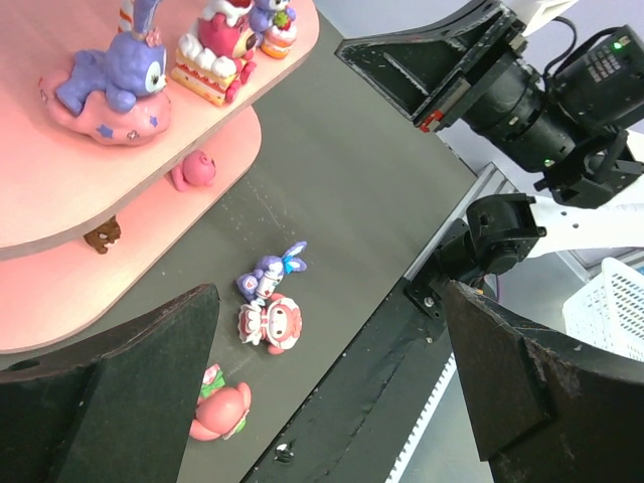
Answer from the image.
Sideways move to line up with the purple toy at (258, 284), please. 7.3 cm to the left to line up with the purple toy at (258, 284).
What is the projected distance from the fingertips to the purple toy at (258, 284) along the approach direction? 14.4 cm or so.
